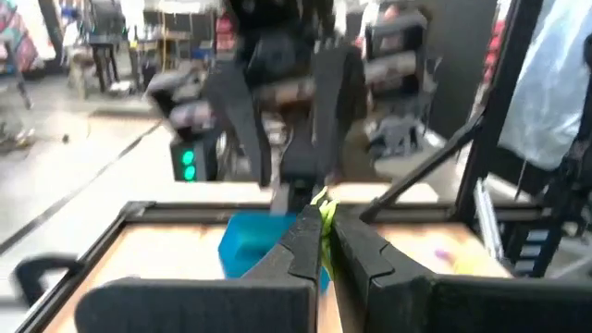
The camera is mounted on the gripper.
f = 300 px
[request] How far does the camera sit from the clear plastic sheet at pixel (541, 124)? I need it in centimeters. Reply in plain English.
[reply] Roughly 207.4 cm from the viewpoint.
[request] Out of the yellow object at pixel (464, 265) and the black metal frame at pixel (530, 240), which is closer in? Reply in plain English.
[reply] That would be the yellow object.
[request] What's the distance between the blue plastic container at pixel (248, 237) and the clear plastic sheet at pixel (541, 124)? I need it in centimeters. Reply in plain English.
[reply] 239.3 cm
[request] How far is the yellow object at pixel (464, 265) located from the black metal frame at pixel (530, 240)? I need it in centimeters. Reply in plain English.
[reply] Estimated: 25.2 cm.
